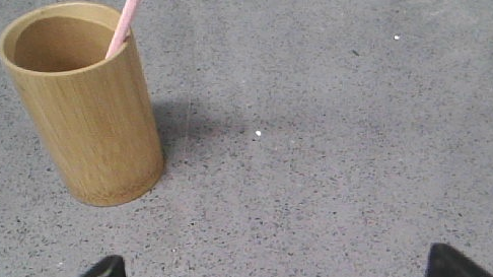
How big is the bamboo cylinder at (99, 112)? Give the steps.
True size ≈ 14.8 cm
Endpoints: (46, 6), (140, 194)
Apparent size = sqrt((140 - 46)^2 + (194 - 6)^2) = 210 px
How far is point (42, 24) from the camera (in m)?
0.335
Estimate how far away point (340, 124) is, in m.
0.447
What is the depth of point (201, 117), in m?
0.452
